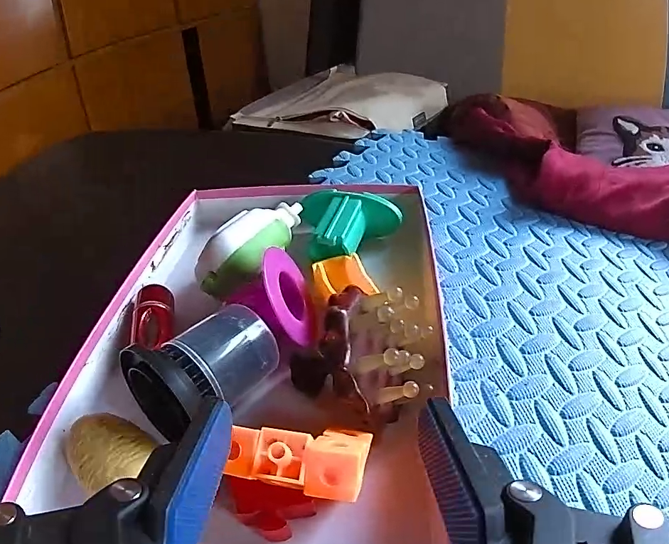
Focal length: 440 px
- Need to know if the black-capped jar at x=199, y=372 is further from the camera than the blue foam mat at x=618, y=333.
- no
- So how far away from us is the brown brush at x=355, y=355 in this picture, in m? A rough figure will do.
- Roughly 0.17 metres.
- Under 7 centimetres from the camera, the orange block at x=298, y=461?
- no
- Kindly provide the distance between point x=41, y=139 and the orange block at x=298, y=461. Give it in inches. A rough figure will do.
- Approximately 39 inches.
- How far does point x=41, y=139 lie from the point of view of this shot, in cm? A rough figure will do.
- Maybe 80 centimetres.
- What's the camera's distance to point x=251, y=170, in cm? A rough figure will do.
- 47 centimetres, roughly.
